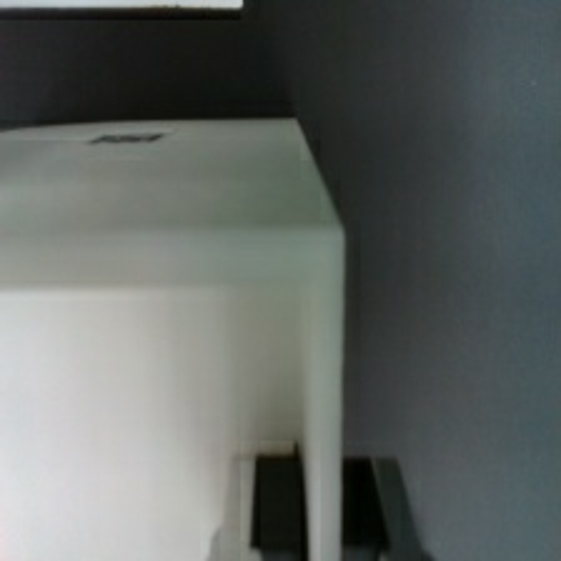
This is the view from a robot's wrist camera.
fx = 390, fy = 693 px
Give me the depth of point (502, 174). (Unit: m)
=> 0.172 m
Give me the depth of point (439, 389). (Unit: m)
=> 0.187 m
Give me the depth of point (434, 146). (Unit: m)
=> 0.170 m
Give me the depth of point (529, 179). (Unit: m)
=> 0.173 m
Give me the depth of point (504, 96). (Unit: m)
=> 0.167 m
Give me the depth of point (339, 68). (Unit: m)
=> 0.165 m
